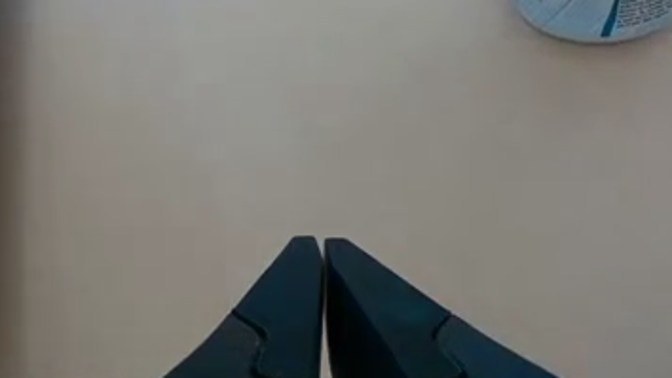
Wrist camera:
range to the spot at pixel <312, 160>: 20.7 centimetres
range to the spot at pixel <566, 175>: 18.2 centimetres
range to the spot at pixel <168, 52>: 25.4 centimetres
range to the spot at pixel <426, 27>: 22.3 centimetres
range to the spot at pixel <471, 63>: 21.0 centimetres
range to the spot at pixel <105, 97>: 25.1 centimetres
